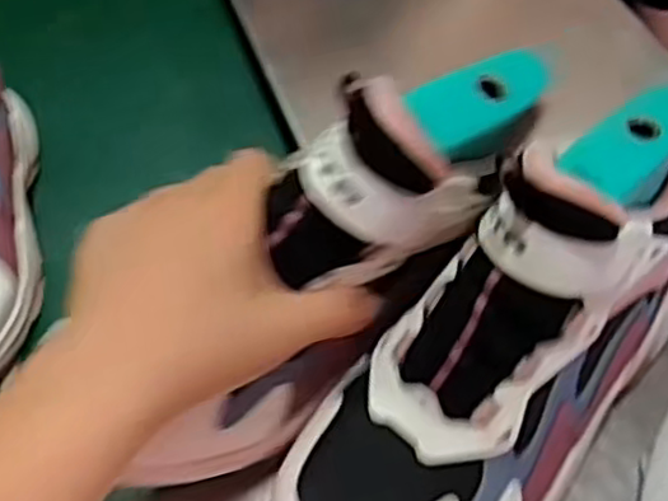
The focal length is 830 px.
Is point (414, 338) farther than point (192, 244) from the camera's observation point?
Yes

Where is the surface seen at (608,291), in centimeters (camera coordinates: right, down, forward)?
(11.7, 1.7, 35.4)

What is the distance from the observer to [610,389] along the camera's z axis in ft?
1.297

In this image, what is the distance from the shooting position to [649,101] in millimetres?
360

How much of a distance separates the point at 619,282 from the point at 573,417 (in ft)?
0.213

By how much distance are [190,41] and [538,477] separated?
1.559 feet

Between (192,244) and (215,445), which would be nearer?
(192,244)

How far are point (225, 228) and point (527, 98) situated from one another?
145mm

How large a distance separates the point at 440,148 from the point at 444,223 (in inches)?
1.85

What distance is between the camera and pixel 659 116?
0.357 metres

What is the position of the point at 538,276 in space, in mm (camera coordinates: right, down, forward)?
(81, 9, 330)

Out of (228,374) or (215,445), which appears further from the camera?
(215,445)

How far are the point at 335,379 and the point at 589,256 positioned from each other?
0.434 ft

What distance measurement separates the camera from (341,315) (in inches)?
14.26

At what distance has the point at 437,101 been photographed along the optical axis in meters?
0.343

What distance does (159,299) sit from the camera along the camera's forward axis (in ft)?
1.048

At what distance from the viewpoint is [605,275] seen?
343mm

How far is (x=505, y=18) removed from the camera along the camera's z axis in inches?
34.45

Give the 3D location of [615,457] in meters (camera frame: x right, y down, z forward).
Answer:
(0.139, 0.100, 0.420)

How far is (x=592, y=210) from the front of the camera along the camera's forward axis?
0.314 meters

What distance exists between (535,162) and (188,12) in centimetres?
48.9
